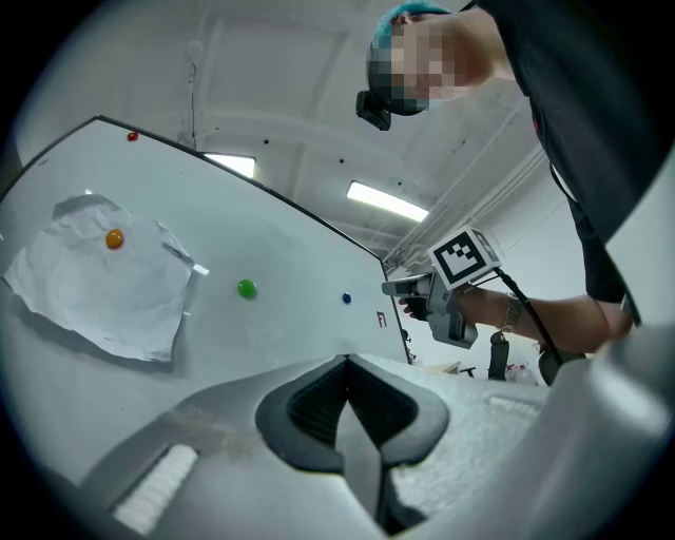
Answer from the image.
[request] Along the viewing direction, how far away is the green magnet @ <245, 288>? Give it in cm. Roughly is fine. Reply in plain English.
[reply] 24 cm, roughly.
[request] Along the viewing direction, how far away is the surface at <476, 311>? Give it in cm. Roughly is fine. Reply in plain English.
[reply] 19 cm, roughly.
[request] Along the viewing direction, how far away is the surface at <321, 317>? Give it in cm. Roughly is fine. Reply in plain English.
[reply] 35 cm, roughly.
[request] Along the viewing direction, how far away is the surface at <322, 214>? Give it in cm. Roughly is fine. Reply in plain English.
[reply] 262 cm, roughly.
[request] Along the viewing direction, how far away is the surface at <285, 157>? Give it in cm. Roughly is fine. Reply in plain English.
[reply] 177 cm, roughly.
[request] Along the viewing direction, how far away is the surface at <352, 185>? Give it in cm. Roughly is fine. Reply in plain English.
[reply] 153 cm, roughly.
[request] How far into the scene is the surface at <345, 208>, counting from the camera? Give it in cm. Roughly is fine. Reply in plain English.
[reply] I'd estimate 258 cm.
